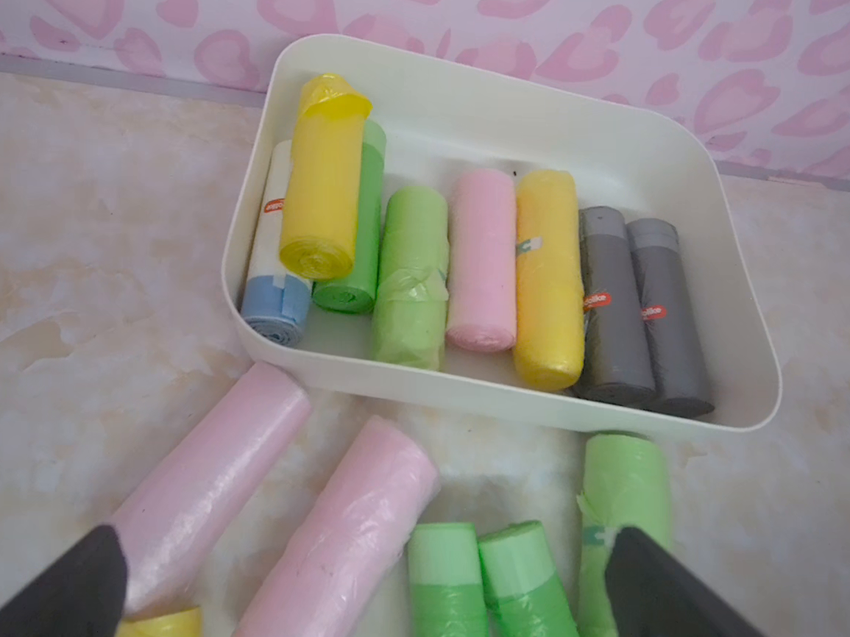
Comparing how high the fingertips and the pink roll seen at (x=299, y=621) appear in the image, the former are higher.
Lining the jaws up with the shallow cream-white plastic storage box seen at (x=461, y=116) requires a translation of 3.3 inches right and 0.3 inches up.
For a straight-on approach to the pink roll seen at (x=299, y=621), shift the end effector 1.2 inches left and 6.2 inches down.
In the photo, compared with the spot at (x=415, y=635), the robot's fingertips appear higher.
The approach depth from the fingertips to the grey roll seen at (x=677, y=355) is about 8.9 inches.
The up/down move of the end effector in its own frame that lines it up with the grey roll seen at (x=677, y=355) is 4.7 inches down.
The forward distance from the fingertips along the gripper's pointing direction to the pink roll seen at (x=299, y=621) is 3.1 inches.
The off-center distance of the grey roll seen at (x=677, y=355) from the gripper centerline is 8.8 inches right.
